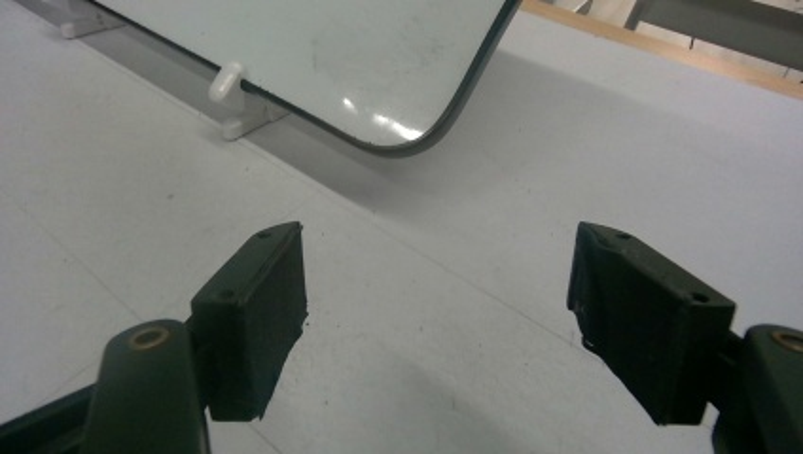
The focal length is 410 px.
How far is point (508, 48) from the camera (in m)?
0.33
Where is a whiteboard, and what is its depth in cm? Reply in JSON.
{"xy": [370, 61], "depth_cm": 18.7}
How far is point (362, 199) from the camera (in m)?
0.20
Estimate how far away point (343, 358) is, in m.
0.15
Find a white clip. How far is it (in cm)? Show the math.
Position in the image: (258, 110)
Edges: (227, 65), (257, 127)
Size in the image = √((257 - 227)² + (127 - 65)²) = 69 px
True size ≈ 3.5 cm
Distance from the camera = focal length · true size / size in the image = 410 · 3.5 / 69 = 20.8 cm
